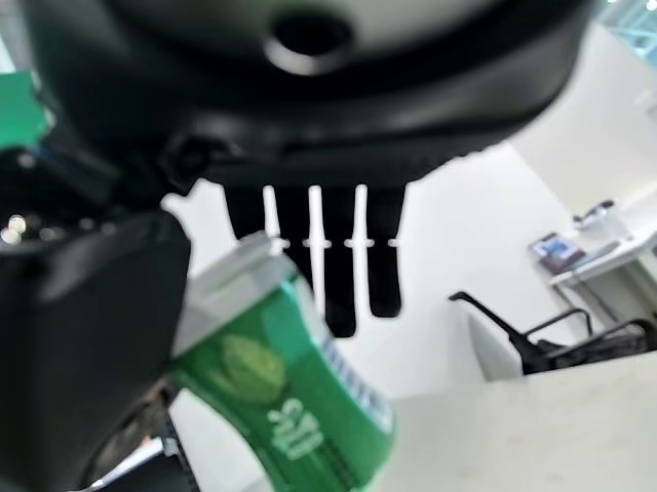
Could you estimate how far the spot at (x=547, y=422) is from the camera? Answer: Roughly 42.3 cm from the viewpoint.
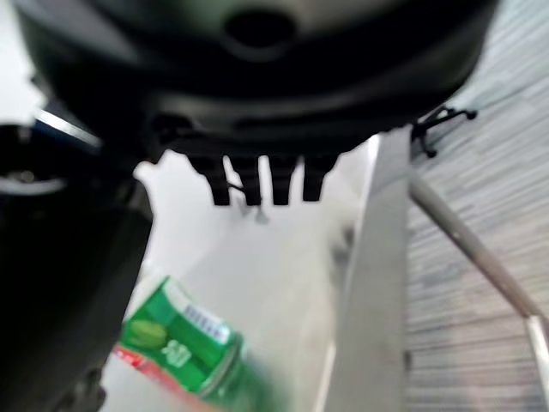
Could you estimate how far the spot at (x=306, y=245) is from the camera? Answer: Roughly 20.1 cm from the viewpoint.
